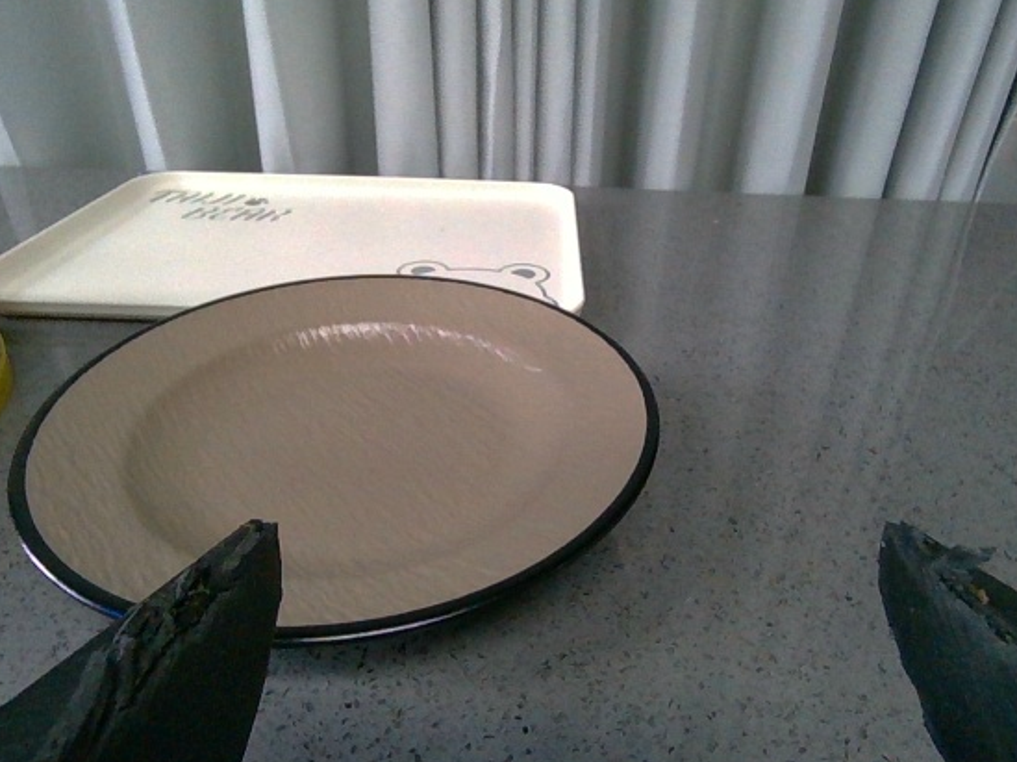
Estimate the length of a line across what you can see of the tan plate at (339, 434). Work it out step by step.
Actual size ~ 20.8 cm
Opposite edges: (15, 457), (652, 457)
Apparent size = 652 - 15 = 637 px
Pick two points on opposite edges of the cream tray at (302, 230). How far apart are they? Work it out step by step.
Actual size ~ 39.1 cm
Opposite edges: (11, 249), (576, 239)
Apparent size = sqrt((576 - 11)**2 + (249 - 239)**2) = 565 px
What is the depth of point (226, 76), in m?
0.685
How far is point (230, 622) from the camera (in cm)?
8.4
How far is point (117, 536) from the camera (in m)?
0.219
